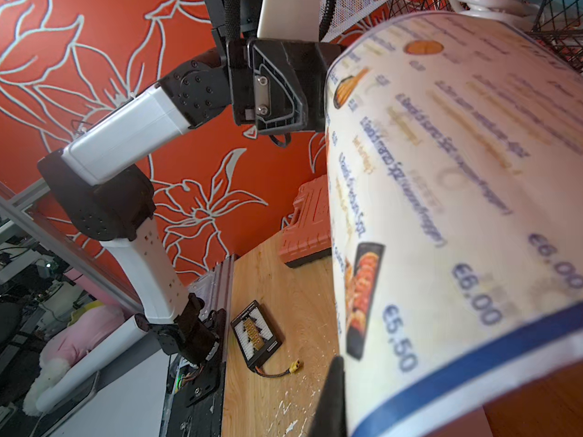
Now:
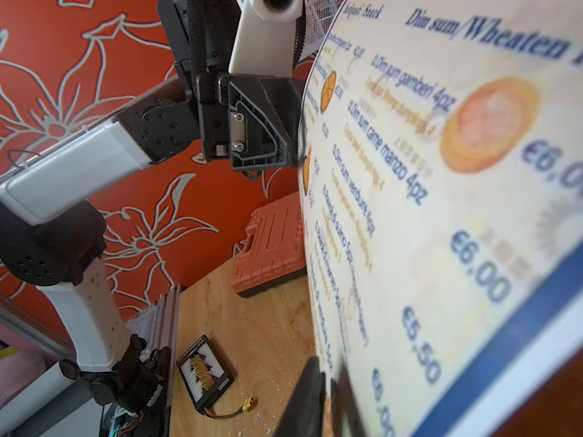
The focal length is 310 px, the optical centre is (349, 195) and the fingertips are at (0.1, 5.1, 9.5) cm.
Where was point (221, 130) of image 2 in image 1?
[249, 94]
